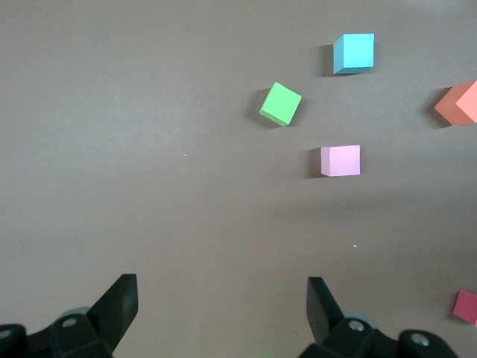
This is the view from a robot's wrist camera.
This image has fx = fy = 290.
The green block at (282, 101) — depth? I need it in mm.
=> The camera is 559 mm from the green block at (282, 101).
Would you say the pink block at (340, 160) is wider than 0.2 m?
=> no
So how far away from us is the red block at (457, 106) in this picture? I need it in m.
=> The red block at (457, 106) sits about 0.565 m away.
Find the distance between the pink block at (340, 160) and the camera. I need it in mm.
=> Roughly 577 mm.
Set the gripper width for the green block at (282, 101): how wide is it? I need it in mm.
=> Best guess: 61 mm.
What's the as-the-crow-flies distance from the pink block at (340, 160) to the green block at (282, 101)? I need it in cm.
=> 16.6 cm or so.
